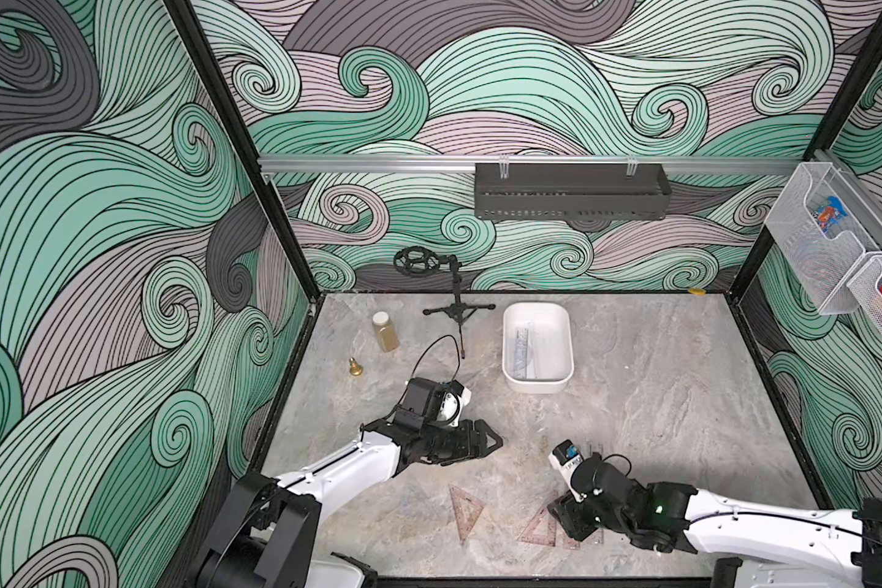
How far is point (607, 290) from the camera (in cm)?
127.1
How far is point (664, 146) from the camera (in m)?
0.962
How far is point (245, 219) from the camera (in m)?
0.970
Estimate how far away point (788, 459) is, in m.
0.929
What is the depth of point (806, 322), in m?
1.007
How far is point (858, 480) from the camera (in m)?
0.857
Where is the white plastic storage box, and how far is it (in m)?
(539, 337), 1.136 m
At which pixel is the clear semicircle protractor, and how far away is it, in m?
(522, 350), 1.107 m
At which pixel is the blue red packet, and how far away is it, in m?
(828, 214), 0.853 m
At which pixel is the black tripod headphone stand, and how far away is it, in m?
(417, 261), 0.955 m
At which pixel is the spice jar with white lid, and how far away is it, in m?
(388, 341), 1.087 m
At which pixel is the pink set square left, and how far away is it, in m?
(467, 510), 0.856 m
